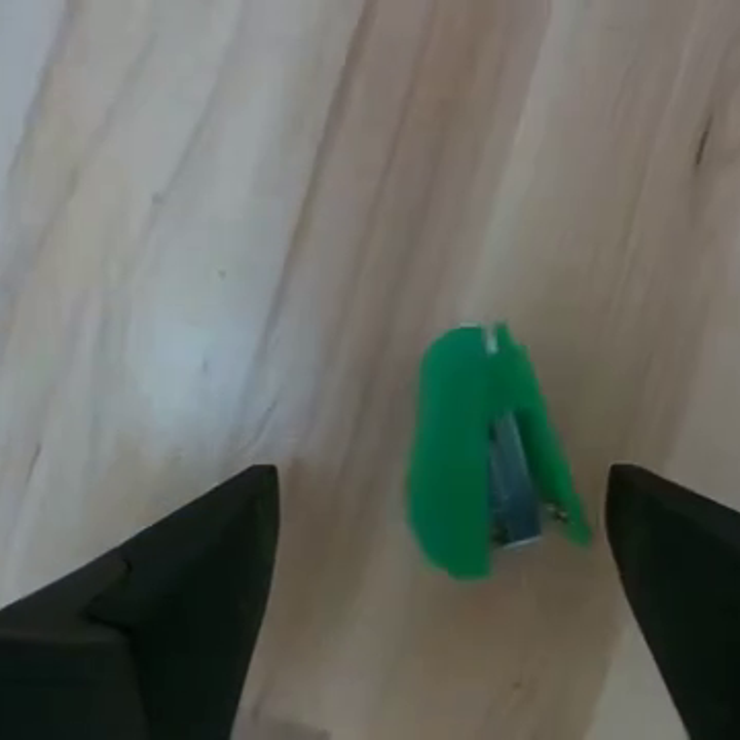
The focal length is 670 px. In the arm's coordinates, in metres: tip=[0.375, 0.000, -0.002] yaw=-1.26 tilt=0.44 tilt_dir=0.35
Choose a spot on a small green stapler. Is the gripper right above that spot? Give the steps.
Small green stapler: at (486, 453)
Going straight down, the gripper lands at: (448, 492)
Error right in the image ≈ 0.005 m
Error up in the image ≈ 0.007 m
Image right, in the arm's axes = (cos(yaw), sin(yaw)) = (cos(-1.26), sin(-1.26)) = (0.306, -0.952)
Image up, in the arm's axes = (-sin(yaw), cos(yaw)) = (0.952, 0.306)
Move = error right * image right + error up * image up = 0.005 * (0.306, -0.952) + 0.007 * (0.952, 0.306) = (0.008, -0.003) m
Target = tip + move = (0.375, 0.000) + (0.008, -0.003) = (0.383, -0.003) m
Distance to move = sqrt(0.008^2 + (-0.003)^2) = 0.009 m
Lined up (within 0.02 m)? 0.009 < 0.02, so yes
